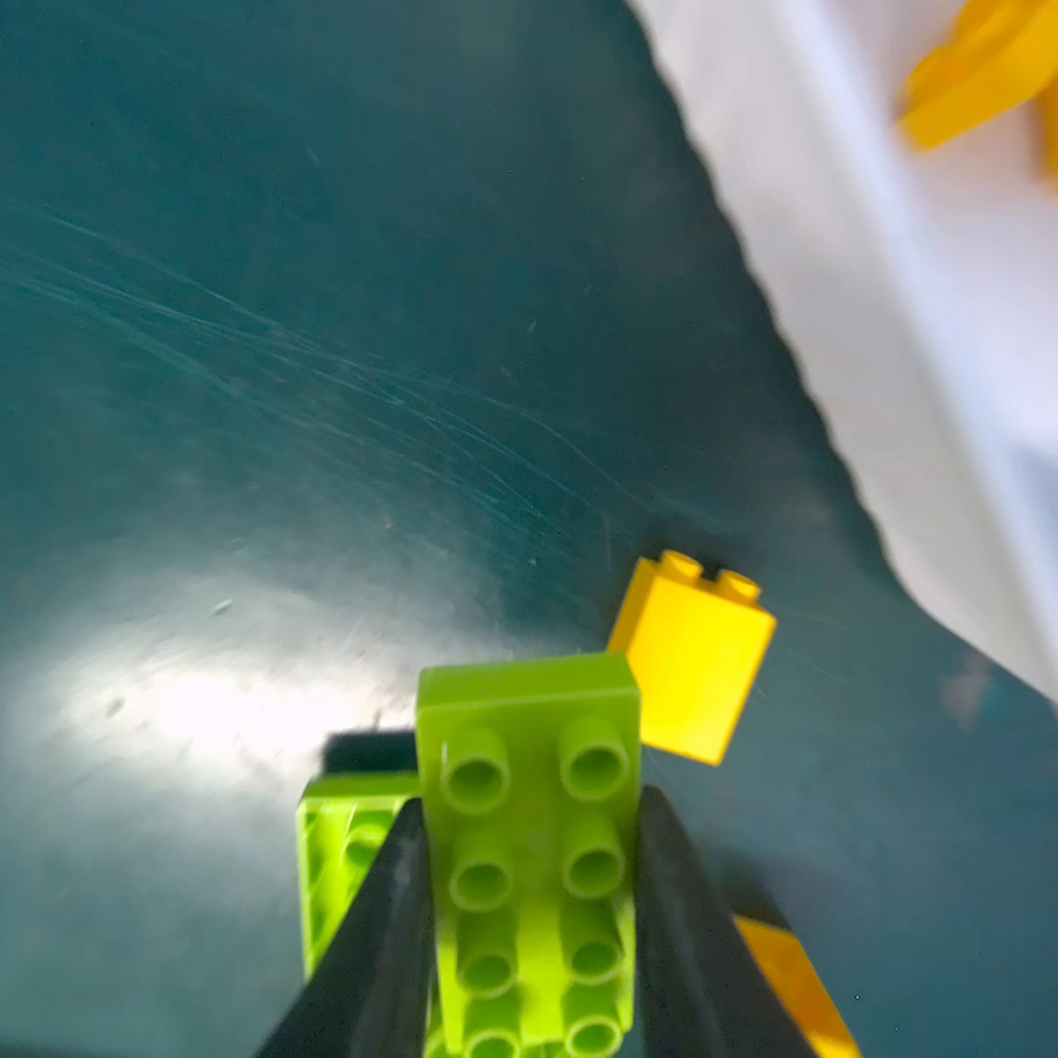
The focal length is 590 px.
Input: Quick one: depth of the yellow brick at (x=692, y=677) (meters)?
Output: 0.147 meters
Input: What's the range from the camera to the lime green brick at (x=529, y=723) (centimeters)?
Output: 8.1 centimeters
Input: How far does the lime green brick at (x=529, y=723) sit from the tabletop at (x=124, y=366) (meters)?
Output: 0.124 meters
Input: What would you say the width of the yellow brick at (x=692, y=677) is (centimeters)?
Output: 3.6 centimeters
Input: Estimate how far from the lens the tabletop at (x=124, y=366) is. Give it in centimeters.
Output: 13.9 centimeters
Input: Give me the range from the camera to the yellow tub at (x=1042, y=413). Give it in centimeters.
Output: 15.4 centimeters
